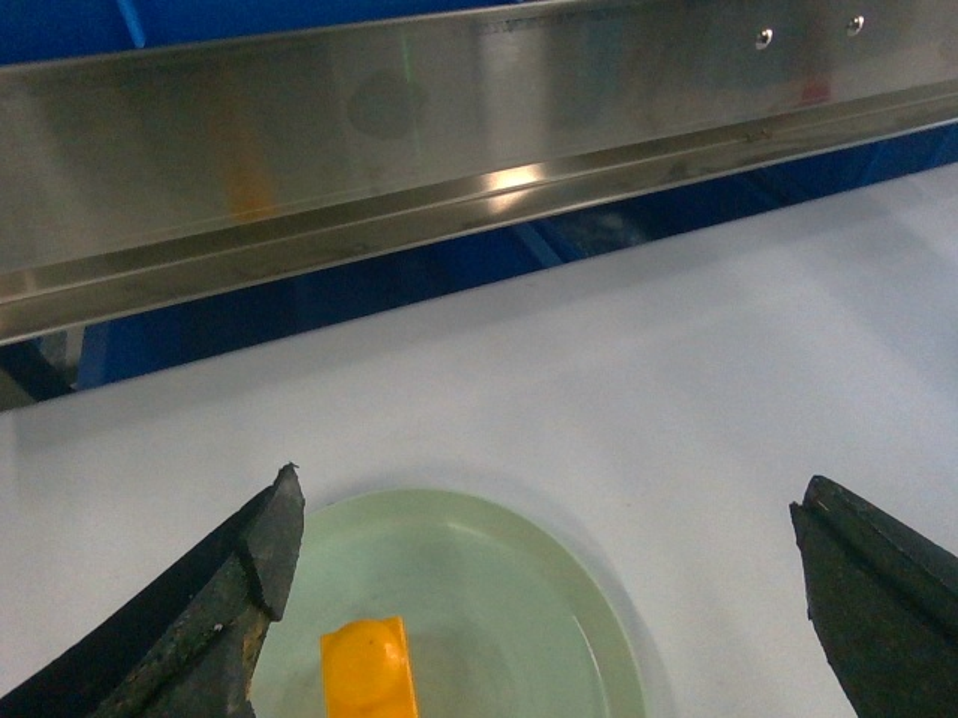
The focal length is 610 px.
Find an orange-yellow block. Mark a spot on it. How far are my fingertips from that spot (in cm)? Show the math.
Where the fingertips would meet: pixel (545, 507), depth ≈ 10.0 cm
Orange-yellow block: pixel (367, 669), depth ≈ 19.1 cm
Forward = object depth - fingertip depth = 19.1 - 10.0 = 9.1 cm
Right of the fingertips ≈ -4.9 cm
Down from the fingertips ≈ 7.3 cm
Distance = √(forward² + right² + down²) = √(9.1² + (-4.9)² + 7.3²) = 12.7 cm
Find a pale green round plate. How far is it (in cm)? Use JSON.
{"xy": [517, 636], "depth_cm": 25.5}
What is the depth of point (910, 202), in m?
0.468
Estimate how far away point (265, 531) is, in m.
0.090
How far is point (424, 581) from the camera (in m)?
0.266
